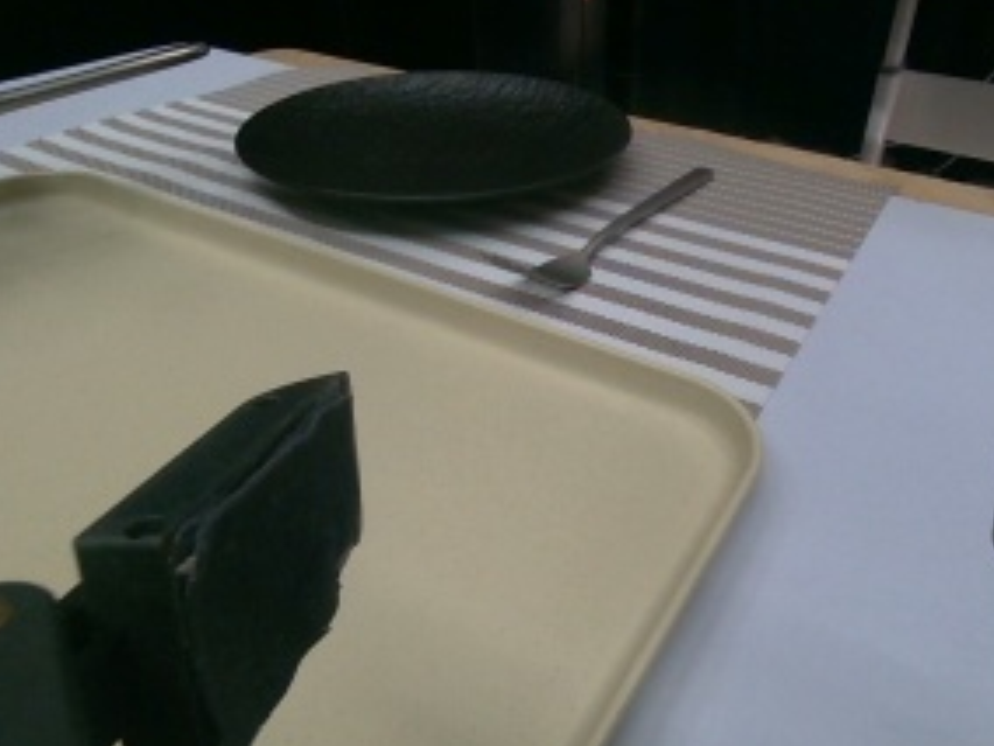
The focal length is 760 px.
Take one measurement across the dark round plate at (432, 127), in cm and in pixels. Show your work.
True span: about 20.4 cm
Edges: (236, 138), (628, 138)
Apparent span = 628 - 236 = 392 px
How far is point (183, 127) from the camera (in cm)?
46.2
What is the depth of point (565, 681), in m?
0.17
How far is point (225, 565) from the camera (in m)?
0.07
